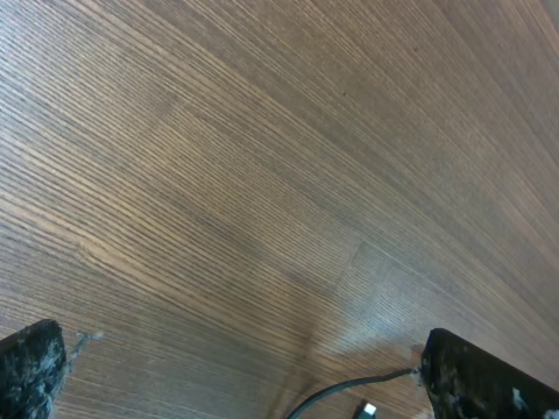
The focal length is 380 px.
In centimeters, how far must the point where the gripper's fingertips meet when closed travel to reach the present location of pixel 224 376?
16.0

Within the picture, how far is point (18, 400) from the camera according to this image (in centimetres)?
7.5

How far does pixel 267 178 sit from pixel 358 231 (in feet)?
0.277

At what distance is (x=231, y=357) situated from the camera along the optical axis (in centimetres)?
23.6

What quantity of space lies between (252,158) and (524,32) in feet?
0.982

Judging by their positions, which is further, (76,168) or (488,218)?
(488,218)

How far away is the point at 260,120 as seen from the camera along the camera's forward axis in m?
0.232

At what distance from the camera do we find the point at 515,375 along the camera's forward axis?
0.072 m

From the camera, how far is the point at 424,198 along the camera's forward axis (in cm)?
31.2

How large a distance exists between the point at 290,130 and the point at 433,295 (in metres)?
0.194

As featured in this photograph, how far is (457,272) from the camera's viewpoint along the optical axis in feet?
1.125

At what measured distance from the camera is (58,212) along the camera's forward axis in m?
0.179

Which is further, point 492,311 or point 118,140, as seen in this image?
point 492,311

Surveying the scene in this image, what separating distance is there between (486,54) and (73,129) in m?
0.331

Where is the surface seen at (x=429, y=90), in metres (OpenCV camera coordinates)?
(0.116, -0.093, 0.304)

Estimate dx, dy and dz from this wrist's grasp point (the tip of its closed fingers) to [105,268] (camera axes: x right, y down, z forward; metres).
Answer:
(-0.084, -0.003, 0.098)

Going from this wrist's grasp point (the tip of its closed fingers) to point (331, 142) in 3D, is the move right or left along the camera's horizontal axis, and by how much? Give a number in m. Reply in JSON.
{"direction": "right", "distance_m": 0.043}

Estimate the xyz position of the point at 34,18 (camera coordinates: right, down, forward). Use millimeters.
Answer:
(-115, -90, 167)

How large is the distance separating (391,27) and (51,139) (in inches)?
9.38

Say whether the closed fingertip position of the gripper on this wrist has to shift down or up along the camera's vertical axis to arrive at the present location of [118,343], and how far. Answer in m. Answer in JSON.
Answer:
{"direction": "down", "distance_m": 0.040}

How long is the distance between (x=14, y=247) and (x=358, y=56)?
239 millimetres

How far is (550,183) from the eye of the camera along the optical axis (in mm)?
405

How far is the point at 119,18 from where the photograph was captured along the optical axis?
7.33 inches

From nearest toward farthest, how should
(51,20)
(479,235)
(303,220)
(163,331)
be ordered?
(51,20)
(163,331)
(303,220)
(479,235)

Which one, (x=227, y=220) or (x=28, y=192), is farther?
(x=227, y=220)

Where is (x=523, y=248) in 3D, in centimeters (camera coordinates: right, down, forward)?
(24.1, 3.9, 39.2)

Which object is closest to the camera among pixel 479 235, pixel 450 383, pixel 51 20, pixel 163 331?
pixel 450 383
